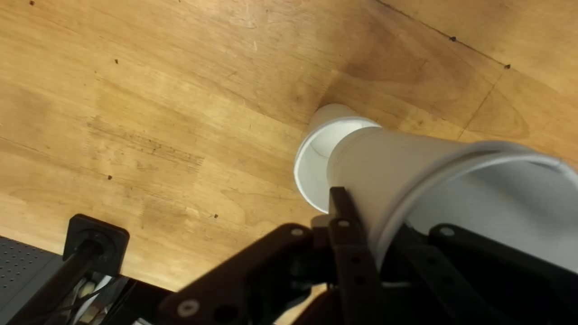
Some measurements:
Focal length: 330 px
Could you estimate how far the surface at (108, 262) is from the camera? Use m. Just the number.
0.454
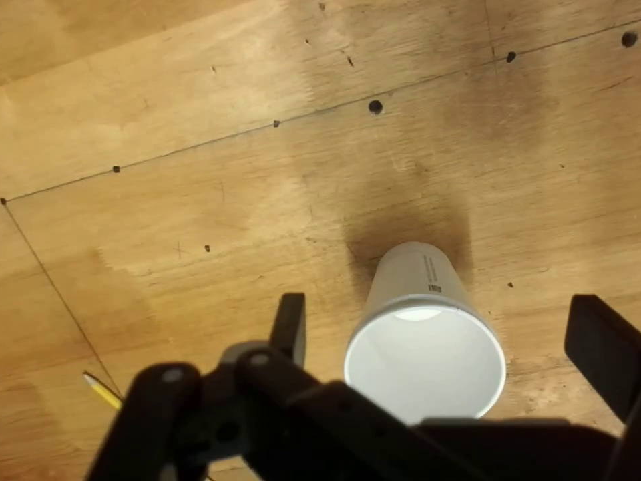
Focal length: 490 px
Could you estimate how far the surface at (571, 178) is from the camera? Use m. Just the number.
0.327
